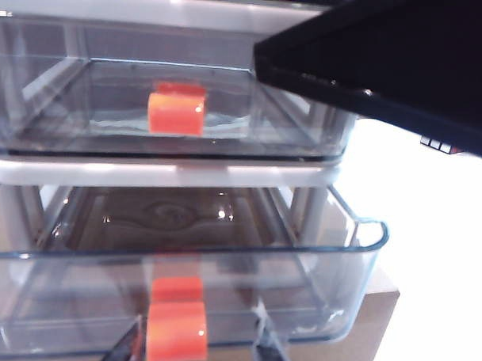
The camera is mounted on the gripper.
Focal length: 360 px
how far do I still have to push forward to be even with the drawer at pixel (157, 143)
In mm, please.

Approximately 36 mm.

Is the robot's tool lined up with the drawer at pixel (157, 143), allowing 30 mm of error? Write 1 for yes and 0 for no.

0

